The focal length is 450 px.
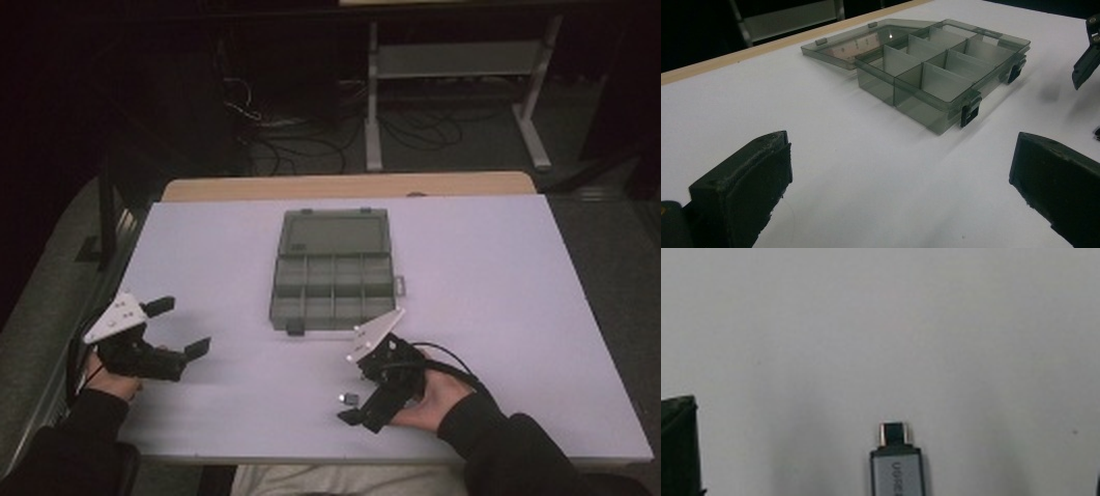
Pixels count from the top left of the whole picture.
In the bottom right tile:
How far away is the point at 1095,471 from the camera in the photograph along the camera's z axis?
127 mm

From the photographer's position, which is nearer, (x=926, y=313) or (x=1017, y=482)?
(x=1017, y=482)

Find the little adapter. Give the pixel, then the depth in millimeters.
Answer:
[899,480], 121 millimeters

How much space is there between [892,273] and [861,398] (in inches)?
1.83

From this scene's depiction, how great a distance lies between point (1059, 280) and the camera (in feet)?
0.499

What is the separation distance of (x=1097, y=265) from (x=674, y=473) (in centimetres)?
14.2

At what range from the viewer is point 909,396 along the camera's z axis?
0.454 feet

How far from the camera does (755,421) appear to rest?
0.138m

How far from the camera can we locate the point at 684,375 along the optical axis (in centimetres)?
14.5

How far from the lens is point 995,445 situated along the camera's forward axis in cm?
13.1

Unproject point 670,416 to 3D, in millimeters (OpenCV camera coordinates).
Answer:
(-38, 8, 79)

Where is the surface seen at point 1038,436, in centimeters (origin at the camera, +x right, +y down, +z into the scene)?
(4.5, 1.9, 13.2)

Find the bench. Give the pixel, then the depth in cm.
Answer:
(882, 288), 15.4 cm

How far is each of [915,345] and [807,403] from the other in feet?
0.127

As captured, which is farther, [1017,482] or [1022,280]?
[1022,280]

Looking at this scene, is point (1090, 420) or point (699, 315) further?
point (699, 315)

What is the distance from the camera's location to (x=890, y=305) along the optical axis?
0.152 m

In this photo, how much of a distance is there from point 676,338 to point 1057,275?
0.129 metres

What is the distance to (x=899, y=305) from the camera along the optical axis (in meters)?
0.151
